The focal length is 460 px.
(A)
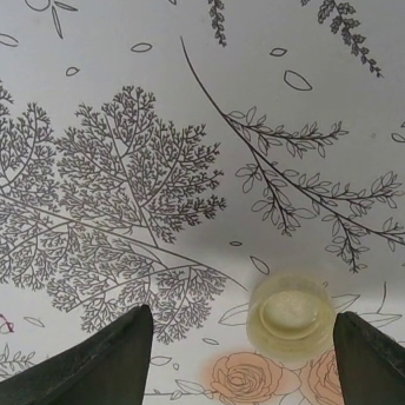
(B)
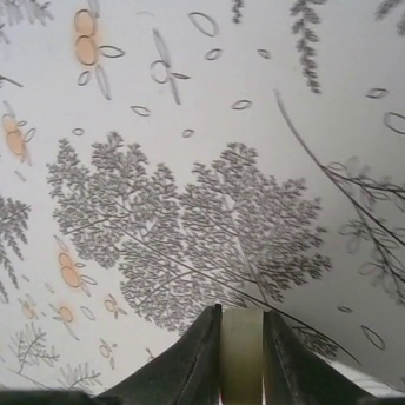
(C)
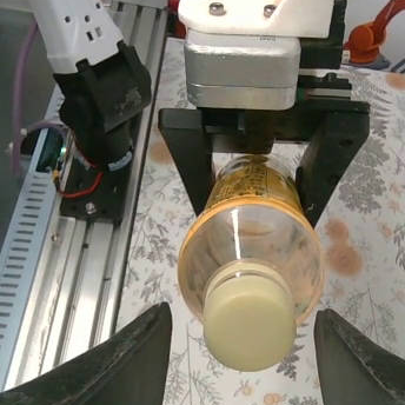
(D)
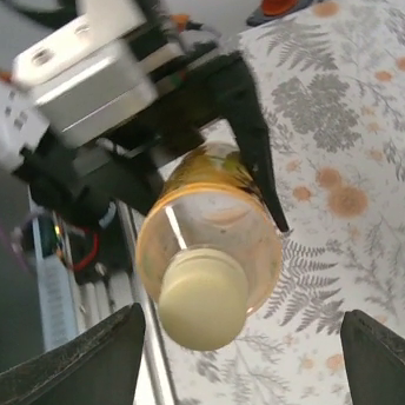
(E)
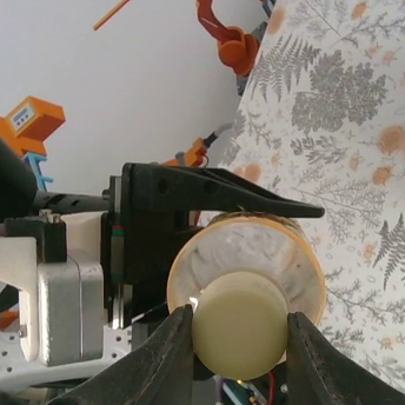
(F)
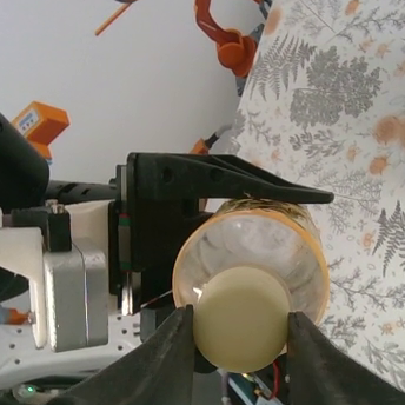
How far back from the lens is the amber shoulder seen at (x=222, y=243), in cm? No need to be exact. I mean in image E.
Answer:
Approximately 17 cm.
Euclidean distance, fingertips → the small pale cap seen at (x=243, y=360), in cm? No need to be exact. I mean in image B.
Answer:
I'd put it at 2 cm.
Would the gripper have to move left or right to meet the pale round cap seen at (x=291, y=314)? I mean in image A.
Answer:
The pale round cap seen at (x=291, y=314)? right.
